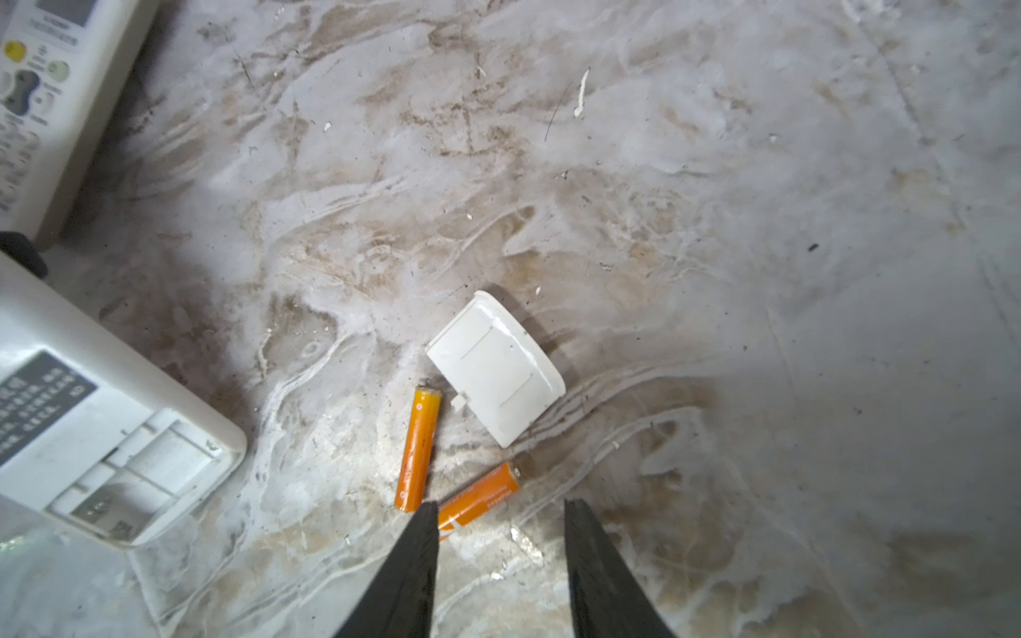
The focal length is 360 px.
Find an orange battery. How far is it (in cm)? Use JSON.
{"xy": [427, 397], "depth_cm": 13.6}
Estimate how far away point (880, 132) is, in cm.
13.0
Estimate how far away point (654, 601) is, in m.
0.129
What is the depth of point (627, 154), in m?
0.141
